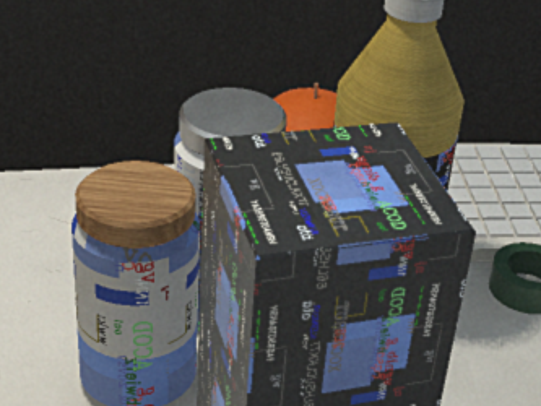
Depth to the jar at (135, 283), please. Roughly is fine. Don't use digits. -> fifty-one centimetres
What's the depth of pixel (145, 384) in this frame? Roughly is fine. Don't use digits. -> fifty-five centimetres
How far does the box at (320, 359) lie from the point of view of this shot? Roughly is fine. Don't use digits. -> thirty-six centimetres
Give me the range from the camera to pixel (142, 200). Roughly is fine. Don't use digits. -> fifty-one centimetres
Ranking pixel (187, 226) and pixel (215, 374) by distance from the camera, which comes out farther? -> pixel (187, 226)
